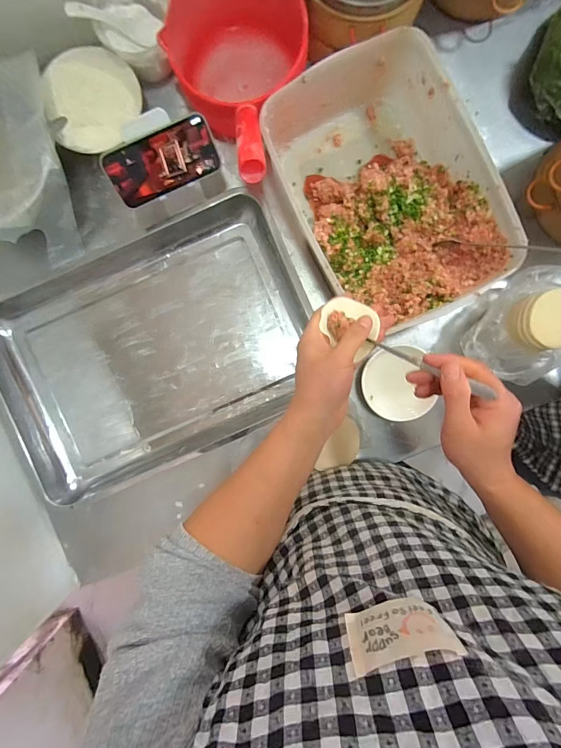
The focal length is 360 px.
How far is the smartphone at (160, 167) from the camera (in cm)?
49.6
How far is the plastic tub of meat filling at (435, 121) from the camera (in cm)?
53.0
